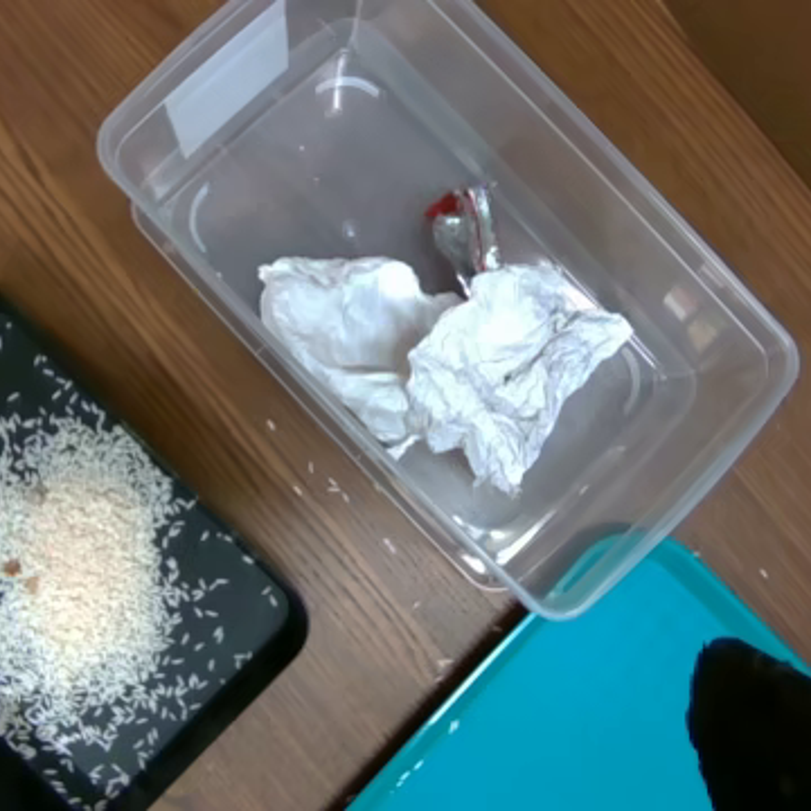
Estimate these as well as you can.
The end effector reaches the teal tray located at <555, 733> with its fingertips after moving 124 millimeters right, 290 millimeters down and 232 millimeters forward.
